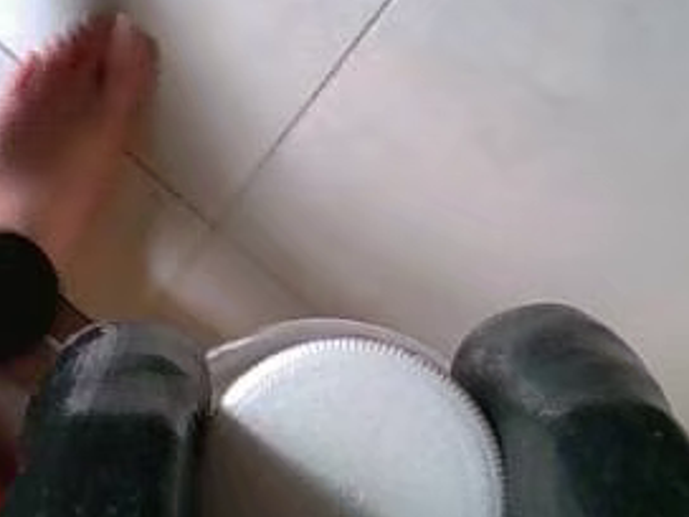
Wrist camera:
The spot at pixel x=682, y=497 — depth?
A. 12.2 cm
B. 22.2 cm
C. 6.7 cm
C
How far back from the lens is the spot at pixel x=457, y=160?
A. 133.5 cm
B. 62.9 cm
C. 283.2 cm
B
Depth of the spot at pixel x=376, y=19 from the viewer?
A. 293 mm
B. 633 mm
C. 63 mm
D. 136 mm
B
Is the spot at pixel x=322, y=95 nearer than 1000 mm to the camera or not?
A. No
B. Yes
B
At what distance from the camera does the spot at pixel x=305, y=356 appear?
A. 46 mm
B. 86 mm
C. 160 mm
B
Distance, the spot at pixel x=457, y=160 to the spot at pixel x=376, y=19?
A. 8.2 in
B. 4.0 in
B
